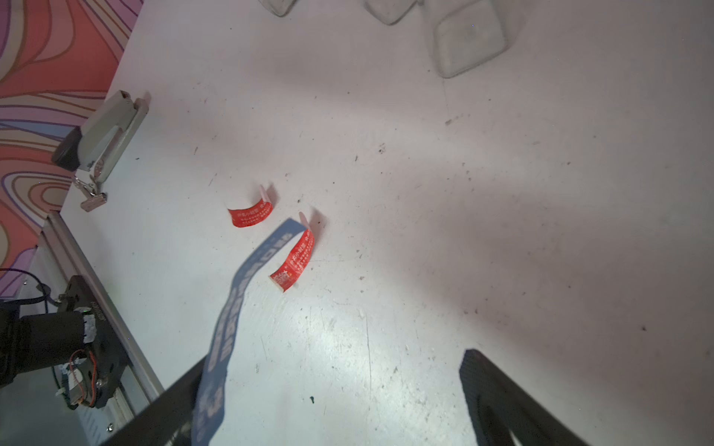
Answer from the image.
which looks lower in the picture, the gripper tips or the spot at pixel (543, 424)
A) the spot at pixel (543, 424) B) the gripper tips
A)
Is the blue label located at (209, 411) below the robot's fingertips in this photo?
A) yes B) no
A)
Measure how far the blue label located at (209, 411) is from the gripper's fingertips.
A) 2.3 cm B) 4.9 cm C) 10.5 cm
B)
